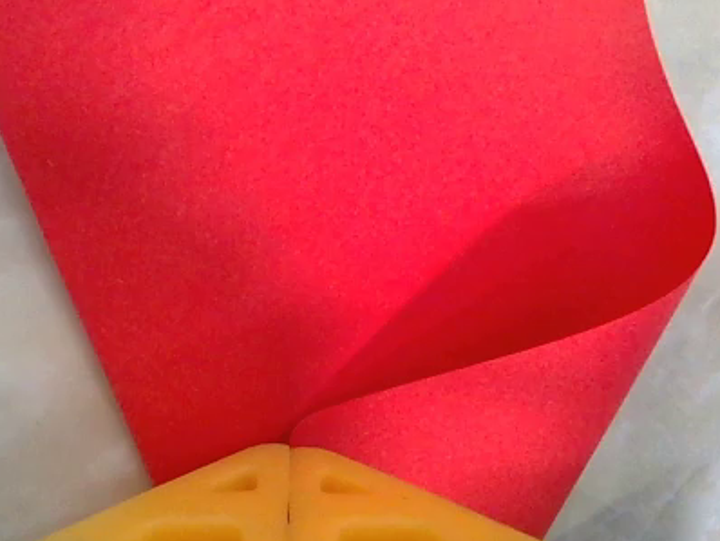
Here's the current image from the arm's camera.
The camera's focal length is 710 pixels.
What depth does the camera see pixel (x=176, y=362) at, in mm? Roughly 81 millimetres.
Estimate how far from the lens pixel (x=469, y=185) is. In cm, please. Somewhere near 10 centimetres.
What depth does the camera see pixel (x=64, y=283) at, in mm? I'd estimate 72 millimetres.
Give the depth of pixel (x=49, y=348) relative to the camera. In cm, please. I'd say 7 centimetres.
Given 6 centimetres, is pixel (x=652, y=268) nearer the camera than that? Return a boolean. False
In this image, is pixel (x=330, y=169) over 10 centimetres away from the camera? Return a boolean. False
